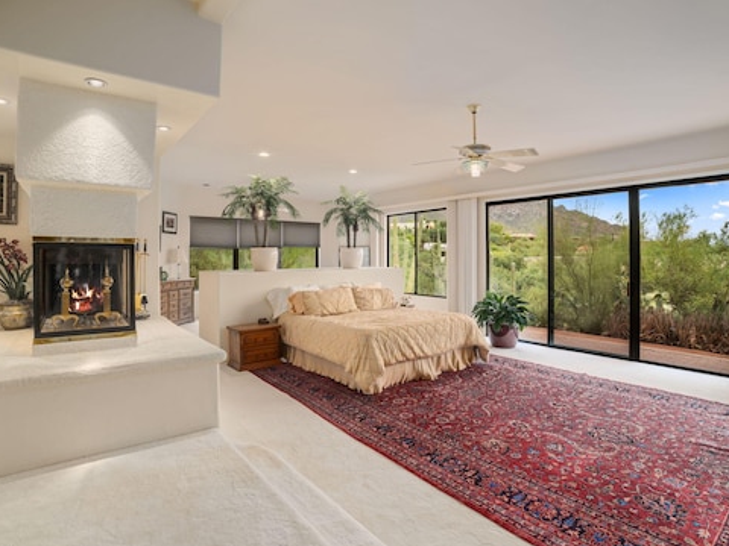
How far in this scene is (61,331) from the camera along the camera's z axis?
7.59ft

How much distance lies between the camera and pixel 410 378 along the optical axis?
4.19 m

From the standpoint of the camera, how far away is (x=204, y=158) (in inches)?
220

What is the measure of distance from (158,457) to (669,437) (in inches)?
134

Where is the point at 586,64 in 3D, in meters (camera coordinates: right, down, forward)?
(1.60, -1.50, 2.75)

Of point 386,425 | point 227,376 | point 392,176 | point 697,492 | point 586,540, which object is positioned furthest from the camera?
point 392,176

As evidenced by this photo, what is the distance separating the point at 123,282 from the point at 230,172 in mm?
4460

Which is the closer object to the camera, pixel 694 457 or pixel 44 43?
pixel 44 43

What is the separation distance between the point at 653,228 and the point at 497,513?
4.43m

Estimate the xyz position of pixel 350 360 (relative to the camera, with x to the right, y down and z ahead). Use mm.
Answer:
(-139, 854, 3905)

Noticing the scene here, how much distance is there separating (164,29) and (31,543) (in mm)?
2464

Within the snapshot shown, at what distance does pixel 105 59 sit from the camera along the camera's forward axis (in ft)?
6.73

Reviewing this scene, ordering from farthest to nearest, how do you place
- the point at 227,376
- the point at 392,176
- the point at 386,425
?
the point at 392,176 > the point at 227,376 > the point at 386,425

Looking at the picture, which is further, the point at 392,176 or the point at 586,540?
the point at 392,176

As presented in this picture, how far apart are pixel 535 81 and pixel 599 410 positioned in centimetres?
280

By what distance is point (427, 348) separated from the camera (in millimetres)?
4225

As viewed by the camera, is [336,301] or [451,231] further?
[451,231]

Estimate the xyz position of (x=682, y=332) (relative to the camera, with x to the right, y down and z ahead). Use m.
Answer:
(3.88, 0.72, 4.77)

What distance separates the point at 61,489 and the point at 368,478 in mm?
1525

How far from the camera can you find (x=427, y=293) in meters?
7.81

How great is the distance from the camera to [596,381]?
13.7 feet

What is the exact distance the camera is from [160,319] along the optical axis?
3483 mm

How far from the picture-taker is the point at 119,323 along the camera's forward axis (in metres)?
2.47
